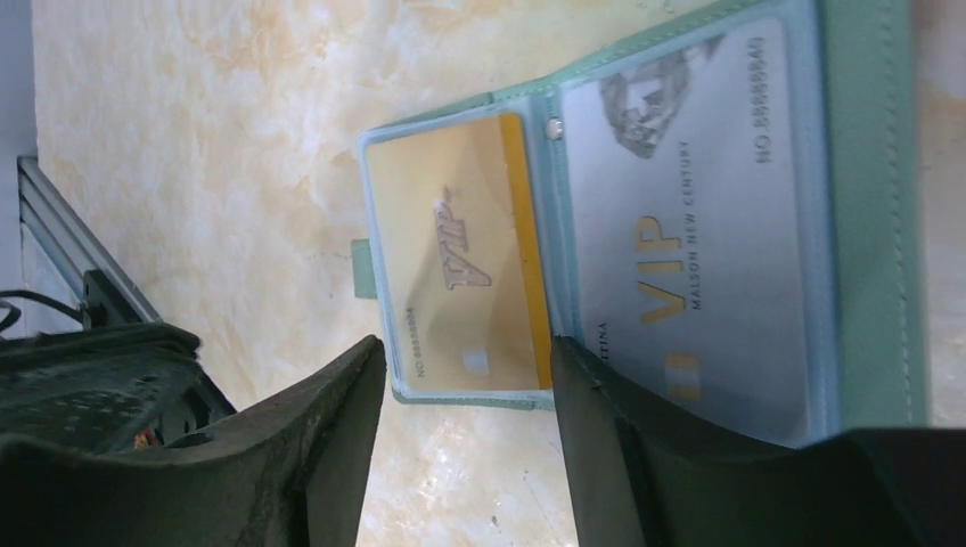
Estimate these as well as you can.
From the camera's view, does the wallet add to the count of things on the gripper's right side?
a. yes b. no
a

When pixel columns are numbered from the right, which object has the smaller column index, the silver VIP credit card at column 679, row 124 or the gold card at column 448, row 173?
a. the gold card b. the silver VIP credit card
b

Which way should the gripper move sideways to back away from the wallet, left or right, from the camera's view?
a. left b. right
a

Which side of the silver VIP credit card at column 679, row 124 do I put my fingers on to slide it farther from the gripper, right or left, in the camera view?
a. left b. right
a

